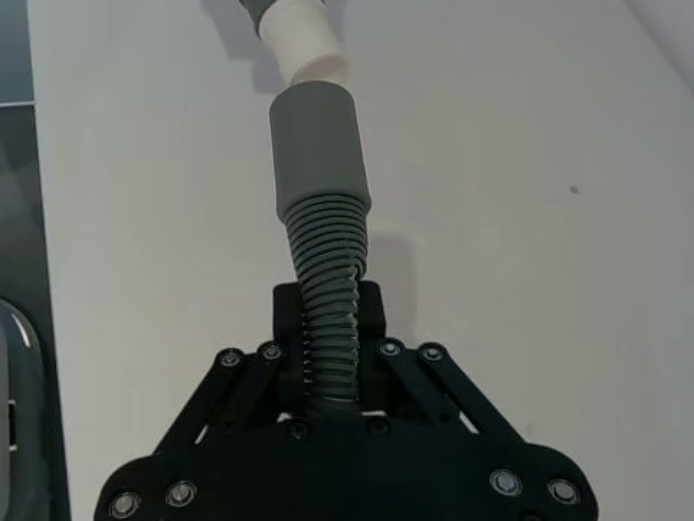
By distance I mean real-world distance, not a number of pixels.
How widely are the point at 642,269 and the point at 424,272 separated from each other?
0.436 ft

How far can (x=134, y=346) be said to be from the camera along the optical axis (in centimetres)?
27.1

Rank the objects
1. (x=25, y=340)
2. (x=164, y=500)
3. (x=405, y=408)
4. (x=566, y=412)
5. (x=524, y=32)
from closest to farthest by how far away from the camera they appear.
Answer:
(x=164, y=500) < (x=405, y=408) < (x=566, y=412) < (x=524, y=32) < (x=25, y=340)

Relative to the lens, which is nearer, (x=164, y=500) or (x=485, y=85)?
(x=164, y=500)

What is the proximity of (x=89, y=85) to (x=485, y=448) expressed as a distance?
323 millimetres

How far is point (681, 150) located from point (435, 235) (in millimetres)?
192

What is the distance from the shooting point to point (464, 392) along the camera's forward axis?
0.14 m

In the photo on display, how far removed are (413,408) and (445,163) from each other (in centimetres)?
24.8

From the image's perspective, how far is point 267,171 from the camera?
0.33m

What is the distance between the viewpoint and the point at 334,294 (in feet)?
0.50

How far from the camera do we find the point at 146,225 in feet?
0.99

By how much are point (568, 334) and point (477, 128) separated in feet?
0.47

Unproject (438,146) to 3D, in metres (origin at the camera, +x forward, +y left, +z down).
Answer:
(0.361, -0.058, -0.073)

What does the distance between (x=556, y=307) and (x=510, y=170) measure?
9.2 cm

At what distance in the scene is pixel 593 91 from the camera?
1.323 feet

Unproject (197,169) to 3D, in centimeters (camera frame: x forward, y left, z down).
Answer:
(32.2, 8.7, -5.3)

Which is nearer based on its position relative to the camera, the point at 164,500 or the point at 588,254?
the point at 164,500

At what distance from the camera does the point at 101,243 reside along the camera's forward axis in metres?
0.29

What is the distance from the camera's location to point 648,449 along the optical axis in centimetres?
30.1

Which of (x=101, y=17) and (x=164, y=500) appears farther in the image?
(x=101, y=17)

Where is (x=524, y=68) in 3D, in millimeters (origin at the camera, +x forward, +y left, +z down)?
(402, -126, -137)

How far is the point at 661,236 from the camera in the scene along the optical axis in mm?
358

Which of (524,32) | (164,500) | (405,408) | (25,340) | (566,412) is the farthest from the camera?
(25,340)
